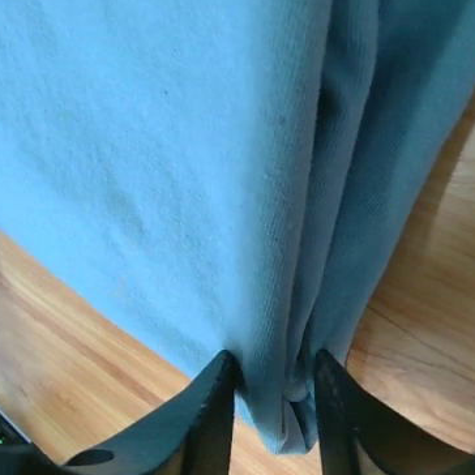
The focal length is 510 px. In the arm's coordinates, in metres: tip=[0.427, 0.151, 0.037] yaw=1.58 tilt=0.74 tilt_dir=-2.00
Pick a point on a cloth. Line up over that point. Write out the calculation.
Cloth: pixel (208, 153)
Going straight down, the gripper lands at: (275, 364)
Offset right in the image ~ -0.016 m
Offset up in the image ~ 0.061 m
Image right, in the arm's axes = (cos(yaw), sin(yaw)) = (cos(1.58), sin(1.58)) = (-0.009, 1.000)
Image up, in the arm's axes = (-sin(yaw), cos(yaw)) = (-1.000, -0.009)
Move = offset right * image right + offset up * image up = -0.016 * (-0.009, 1.000) + 0.061 * (-1.000, -0.009) = (-0.061, -0.017) m
New position = tip + move = (0.427, 0.151) + (-0.061, -0.017) = (0.366, 0.134) m
Length of the move = sqrt((-0.061)**2 + (-0.017)**2) = 0.063 m
Already lined up (within 0.02 m)? 0.063 >= 0.02, so no
